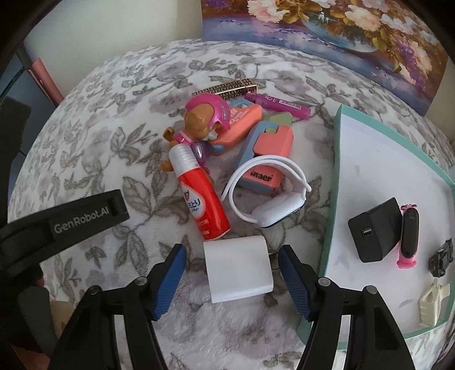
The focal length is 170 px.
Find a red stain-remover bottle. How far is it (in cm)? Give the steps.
Location: (201, 198)
Endpoints: (184, 198), (210, 184)
Span in the image = √((210 - 184)² + (198 - 184)²) = 30 px
Real span ≈ 2.1 cm
Depth = focal length × real span / span in the image = 170 × 2.1 / 30 = 11.9 cm
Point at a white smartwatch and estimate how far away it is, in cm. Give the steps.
Location: (286, 203)
Endpoints: (240, 165), (292, 213)
Span in the image = √((292 - 240)² + (213 - 165)²) = 71 px
Real span ≈ 4.9 cm
Depth = focal length × real span / span in the image = 170 × 4.9 / 71 = 11.7 cm
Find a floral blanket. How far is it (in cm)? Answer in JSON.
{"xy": [101, 141], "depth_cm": 19.5}
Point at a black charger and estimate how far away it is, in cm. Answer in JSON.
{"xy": [375, 229], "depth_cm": 9.8}
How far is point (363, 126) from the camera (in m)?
0.15
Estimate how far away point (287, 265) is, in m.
0.10
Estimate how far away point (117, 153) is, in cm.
18.3
